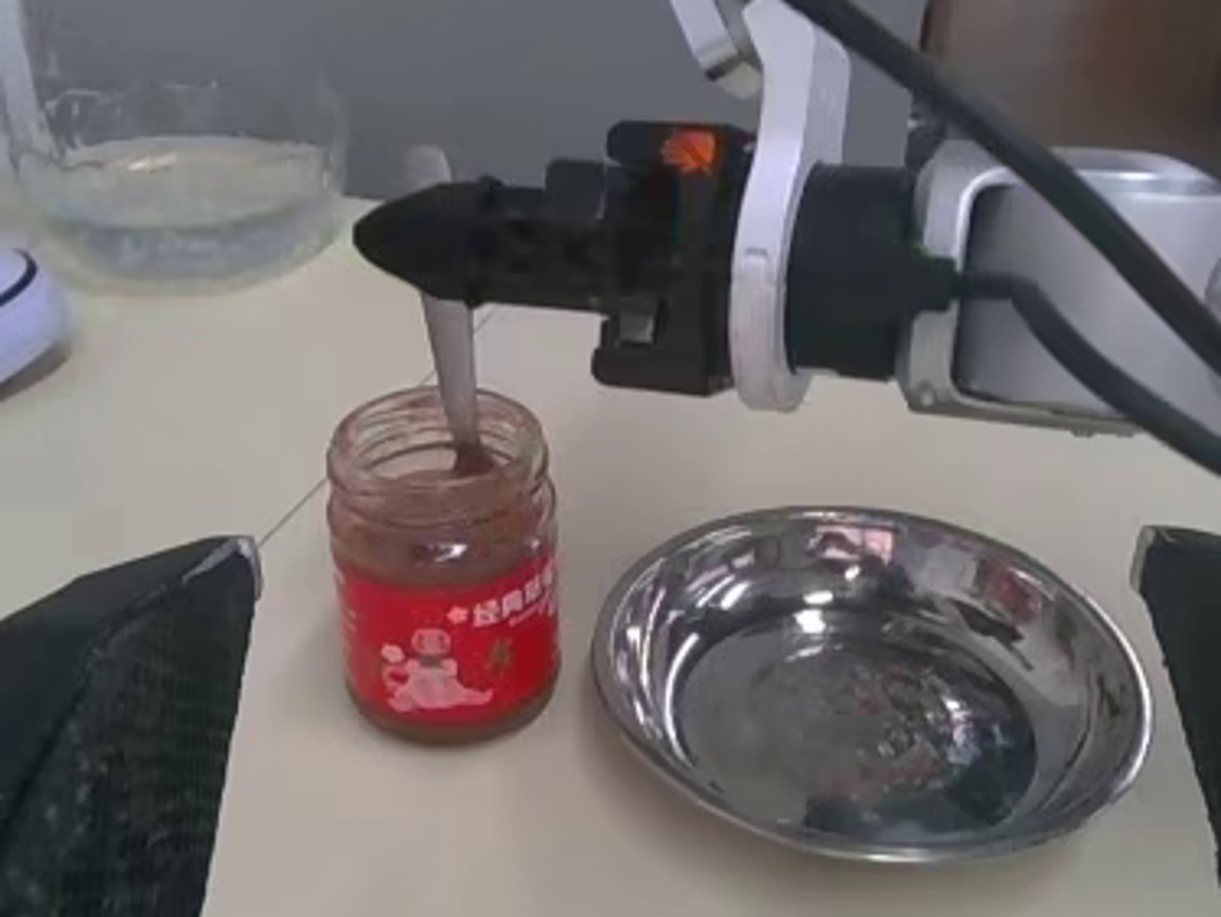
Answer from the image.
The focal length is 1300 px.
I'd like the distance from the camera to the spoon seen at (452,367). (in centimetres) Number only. 30.7
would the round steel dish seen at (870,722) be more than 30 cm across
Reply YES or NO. NO
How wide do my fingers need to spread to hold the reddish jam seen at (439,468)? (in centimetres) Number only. 5.3
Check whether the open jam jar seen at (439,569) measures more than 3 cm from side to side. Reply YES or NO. YES
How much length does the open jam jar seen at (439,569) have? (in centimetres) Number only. 9.0
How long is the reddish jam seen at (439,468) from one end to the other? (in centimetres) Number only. 9.0
